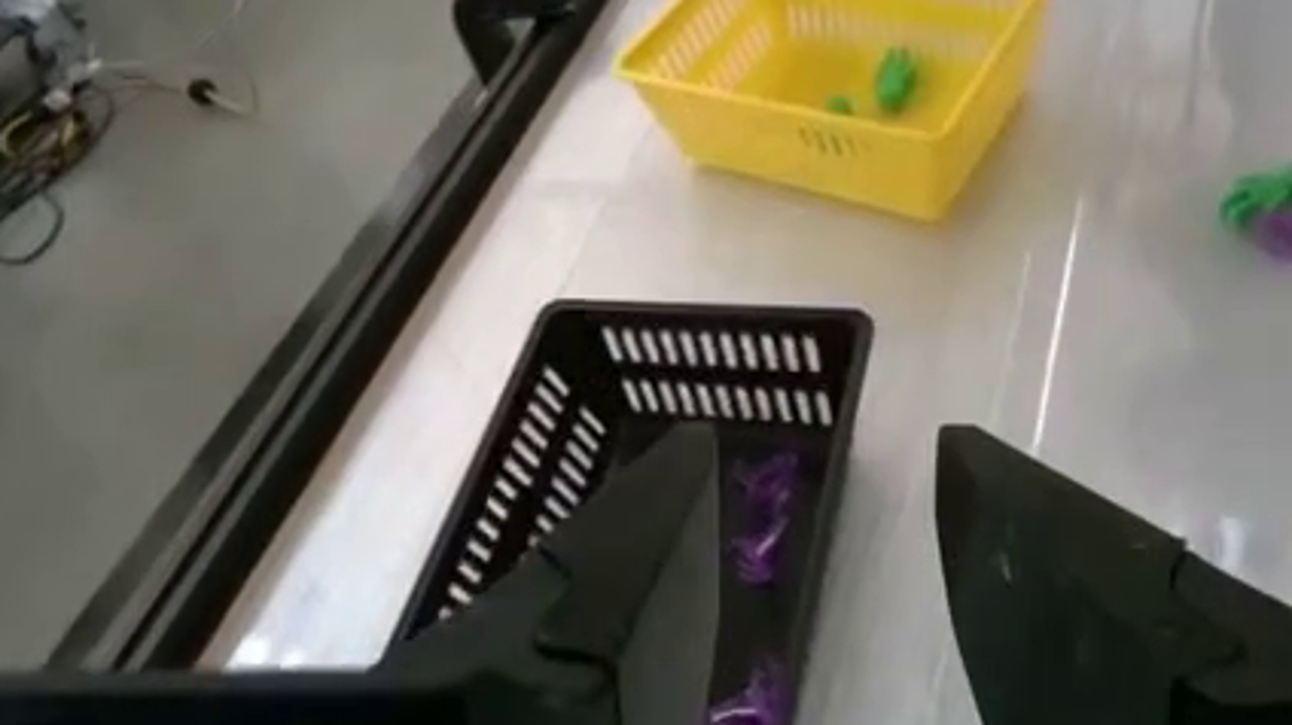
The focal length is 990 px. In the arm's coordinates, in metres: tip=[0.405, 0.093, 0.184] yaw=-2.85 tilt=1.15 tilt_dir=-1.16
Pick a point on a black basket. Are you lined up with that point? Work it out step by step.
Black basket: at (775, 415)
Going straight down, the gripper lands: below the image
Error right in the image ≈ -0.042 m
Error up in the image ≈ 0.138 m
Image right, in the arm's axes = (cos(yaw), sin(yaw)) = (cos(-2.85), sin(-2.85)) = (-0.958, -0.287)
Image up, in the arm's axes = (-sin(yaw), cos(yaw)) = (0.287, -0.958)
Move = error right · image right + error up · image up = -0.042 · (-0.958, -0.287) + 0.138 · (0.287, -0.958) = (0.080, -0.120) m
New position = tip + move = (0.405, 0.093) + (0.080, -0.120) = (0.485, -0.027) m
Distance to move = √(0.080² + (-0.120)²) = 0.144 m
Lined up (within 0.02 m)? 0.144 ≥ 0.02, so no
